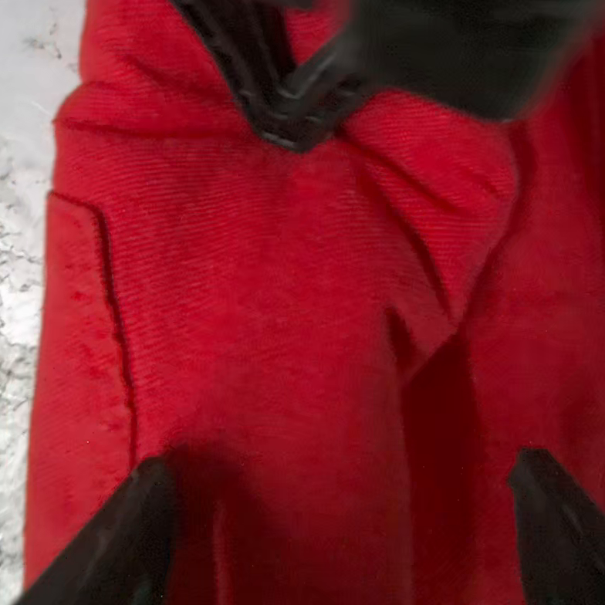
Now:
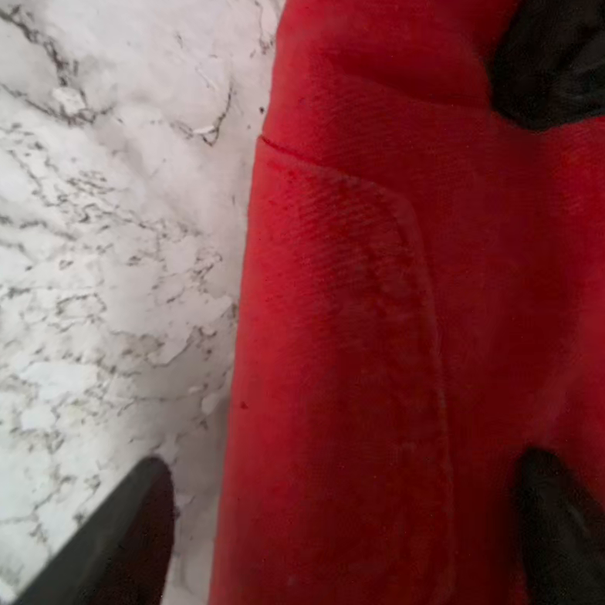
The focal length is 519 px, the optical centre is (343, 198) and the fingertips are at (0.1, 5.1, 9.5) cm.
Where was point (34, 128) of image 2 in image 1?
out of view
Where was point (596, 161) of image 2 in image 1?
[317, 175]
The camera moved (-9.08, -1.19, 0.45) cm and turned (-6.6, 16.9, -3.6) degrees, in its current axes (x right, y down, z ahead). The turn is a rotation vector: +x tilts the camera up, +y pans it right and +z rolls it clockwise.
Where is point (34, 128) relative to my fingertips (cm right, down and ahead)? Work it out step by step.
Same point in image 1: out of view, so can't triangulate
Estimated depth: about 10.9 cm
Right of the camera = (x - centre x) * depth / focal length = (34 - 343) * 10.9 / 519 = -6.5 cm
Down from the camera = (y - centre y) * depth / focal length = (128 - 198) * 10.9 / 519 = -1.5 cm
From the fingertips = (right, down, depth) - fingertips = (-6.5, -1.5, 10.9) - (0.1, 5.1, 9.5) = (-6.6, -6.6, 1.4) cm
Is that point where the fingertips would close? no
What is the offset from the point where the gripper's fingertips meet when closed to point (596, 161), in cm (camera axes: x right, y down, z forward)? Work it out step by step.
Same point in image 1: (317, 175)
Lens distortion: small
Corrected for the turn = (317, 175) rotated by (6.6, -16.9, 3.6) degrees = (159, 104)
Shift in x = 159 - 596 = -437 px
Pixels from centre = 159 - 343 = -184 px
Depth = (focal length * move right - pixels from centre * move ahead) / shift = (519 * (-9.08) - (-184) * 0.45) / (-437) = (-4712.52 - (-82.8)) / (-437) = -4629.72 / (-437) = 10.6 cm
Right of the camera = (x - centre x) * depth / focal length = (596 - 343) * 10.6 / 519 = 5.2 cm
Down from the camera = (y - centre y) * depth / focal length = (161 - 198) * 10.6 / 519 = -0.8 cm
From the fingertips = (right, down, depth) - fingertips = (5.2, -0.8, 10.6) - (0.1, 5.1, 9.5) = (5.1, -5.9, 1.1) cm
Is that point where the fingertips would close? no
